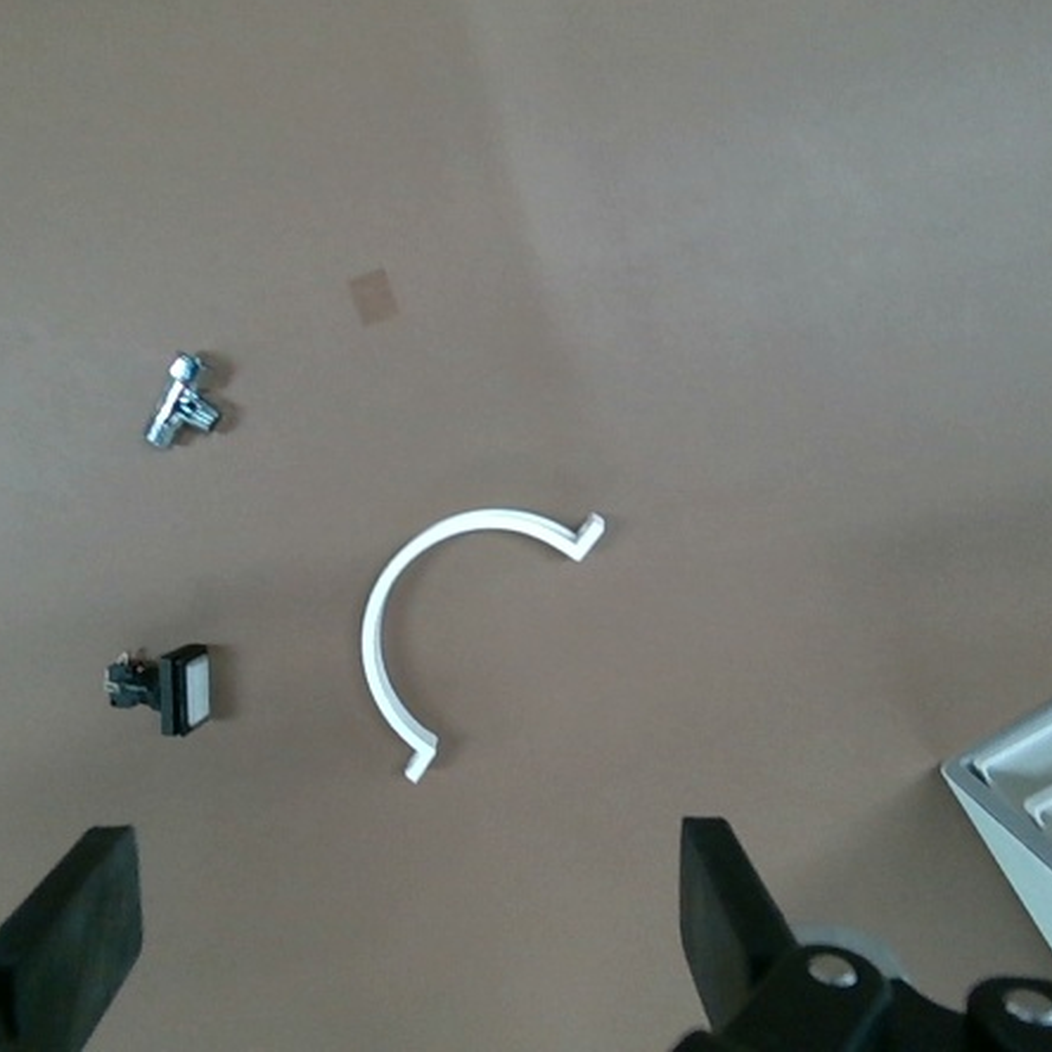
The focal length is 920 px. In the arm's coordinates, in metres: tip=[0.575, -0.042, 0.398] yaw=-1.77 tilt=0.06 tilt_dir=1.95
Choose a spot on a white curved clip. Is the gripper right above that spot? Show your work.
White curved clip: pixel (572, 543)
Going straight down, the gripper lands at: (490, 515)
Offset right in the image ≈ 0.049 m
Offset up in the image ≈ -0.017 m
Image right, in the arm's axes = (cos(yaw), sin(yaw)) = (cos(-1.77), sin(-1.77)) = (-0.198, -0.980)
Image up, in the arm's axes = (-sin(yaw), cos(yaw)) = (0.980, -0.198)
Move = offset right × image right + offset up × image up = 0.049 × (-0.198, -0.980) + (-0.017) × (0.980, -0.198) = (-0.026, -0.045) m
Goal = tip + move = (0.575, -0.042) + (-0.026, -0.045) = (0.549, -0.087) m
Distance to move = √((-0.026)² + (-0.045)²) = 0.052 m
Lined up (within 0.02 m)? 0.052 ≥ 0.02, so no
